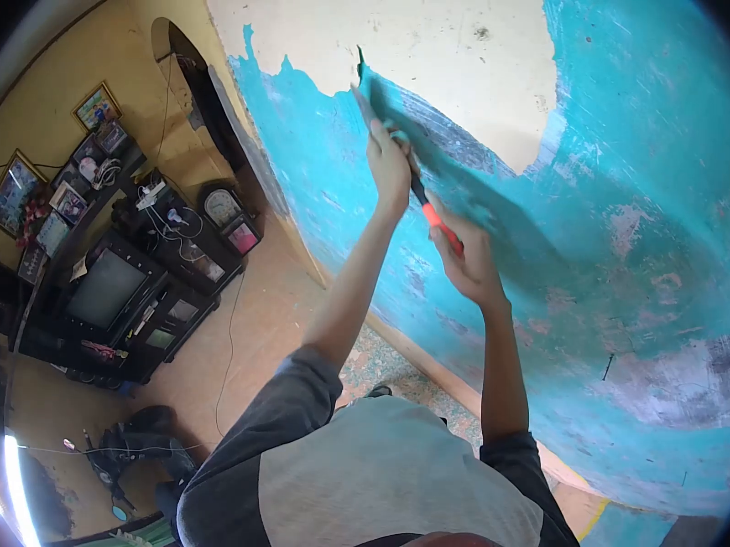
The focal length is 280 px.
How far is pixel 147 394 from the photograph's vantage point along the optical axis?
1.744m

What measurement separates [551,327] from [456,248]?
0.335 m

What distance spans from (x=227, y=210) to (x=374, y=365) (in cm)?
178.2

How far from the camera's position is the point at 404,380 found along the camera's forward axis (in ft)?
6.744

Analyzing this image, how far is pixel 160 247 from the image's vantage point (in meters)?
1.532

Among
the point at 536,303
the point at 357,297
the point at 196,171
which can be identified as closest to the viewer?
the point at 357,297

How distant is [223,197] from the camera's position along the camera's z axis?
2089mm

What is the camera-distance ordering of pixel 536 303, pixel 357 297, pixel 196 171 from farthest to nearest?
pixel 196 171 → pixel 536 303 → pixel 357 297

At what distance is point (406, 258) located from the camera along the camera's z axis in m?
0.793

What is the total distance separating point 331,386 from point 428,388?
1.891 metres

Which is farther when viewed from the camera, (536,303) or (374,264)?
(536,303)

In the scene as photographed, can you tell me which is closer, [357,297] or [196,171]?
[357,297]

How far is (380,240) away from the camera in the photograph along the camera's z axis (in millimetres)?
385

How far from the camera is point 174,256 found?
5.318 ft

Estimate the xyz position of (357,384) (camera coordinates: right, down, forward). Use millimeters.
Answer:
(-55, 837, 1997)

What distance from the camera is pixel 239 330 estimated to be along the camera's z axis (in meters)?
2.232

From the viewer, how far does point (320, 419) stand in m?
0.296

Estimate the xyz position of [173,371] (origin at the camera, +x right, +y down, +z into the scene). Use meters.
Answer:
(-1.702, 0.854, 1.960)

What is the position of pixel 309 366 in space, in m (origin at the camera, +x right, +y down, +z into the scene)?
(-0.071, 0.119, 0.342)

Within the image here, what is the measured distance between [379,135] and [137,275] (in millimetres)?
1847

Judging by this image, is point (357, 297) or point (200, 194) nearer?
point (357, 297)

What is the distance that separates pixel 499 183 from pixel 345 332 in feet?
1.023

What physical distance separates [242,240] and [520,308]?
92.65 inches
